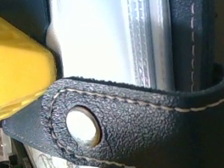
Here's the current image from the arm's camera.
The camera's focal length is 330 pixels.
* **the spot at (160,160) distance from lens:** 6.3 centimetres.
* **the snap strap at (147,134) observed depth:** 6.2 centimetres.
* **camera proximity the spot at (1,154) vs the spot at (102,128):** The spot at (102,128).
* **the spot at (189,130) distance from lens:** 5.8 centimetres.
* **distance from camera to the spot at (123,91):** 6.2 centimetres.
* **the spot at (129,106) distance from lens:** 6.2 centimetres.
* **the spot at (192,71) camera depth:** 7.1 centimetres.
